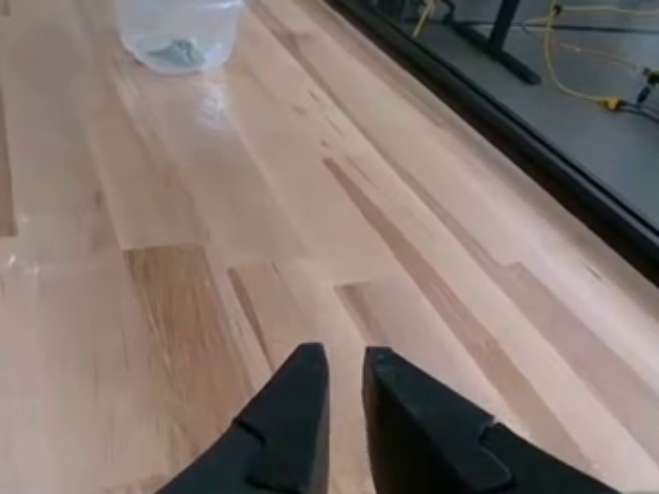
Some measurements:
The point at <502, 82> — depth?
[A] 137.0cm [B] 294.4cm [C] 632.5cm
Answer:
[B]
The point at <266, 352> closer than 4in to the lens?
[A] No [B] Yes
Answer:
[A]
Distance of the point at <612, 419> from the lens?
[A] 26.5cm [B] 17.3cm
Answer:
[A]
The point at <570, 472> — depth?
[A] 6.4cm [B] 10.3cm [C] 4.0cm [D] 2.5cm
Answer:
[A]
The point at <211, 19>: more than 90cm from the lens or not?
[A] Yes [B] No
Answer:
[B]
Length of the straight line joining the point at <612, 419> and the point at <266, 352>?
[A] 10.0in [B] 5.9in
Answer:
[B]
